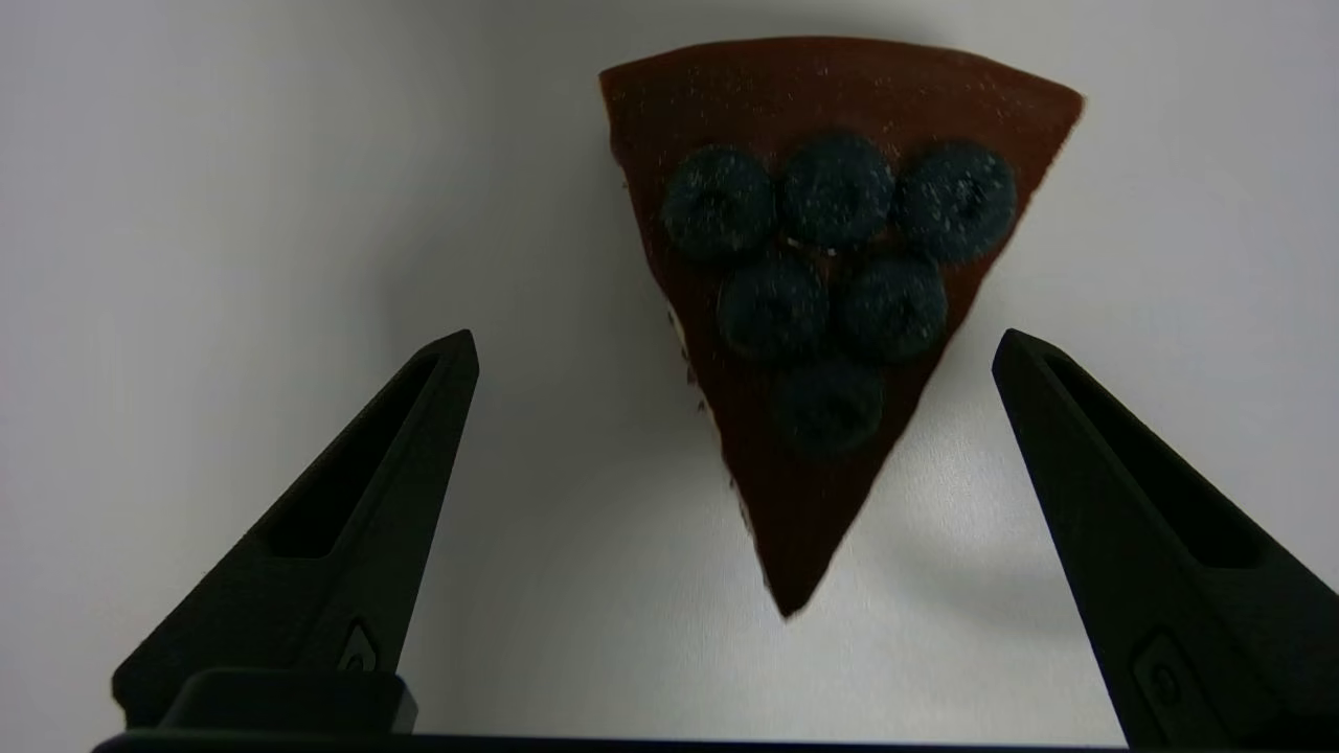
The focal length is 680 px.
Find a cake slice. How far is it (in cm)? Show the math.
Location: (834, 160)
Endpoints: (628, 185), (938, 358)
Size in the image = sqrt((938 - 628)^2 + (358 - 185)^2) = 355 px
Actual size: about 5.6 cm
Depth = focal length * actual size / size in the image = 680 * 5.6 / 355 = 10.7 cm
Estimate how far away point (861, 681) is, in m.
0.17
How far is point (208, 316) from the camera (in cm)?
15.9
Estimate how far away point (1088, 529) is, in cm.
8.9
